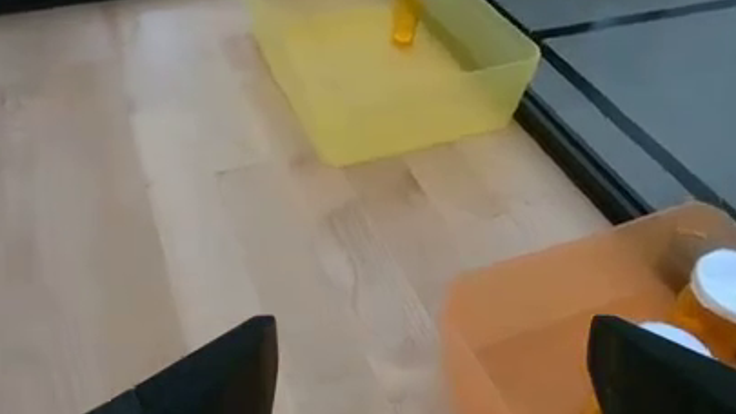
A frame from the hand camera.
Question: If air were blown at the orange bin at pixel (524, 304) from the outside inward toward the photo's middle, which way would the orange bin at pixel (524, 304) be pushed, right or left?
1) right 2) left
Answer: 2

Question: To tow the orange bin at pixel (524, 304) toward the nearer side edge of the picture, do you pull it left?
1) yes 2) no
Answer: 2

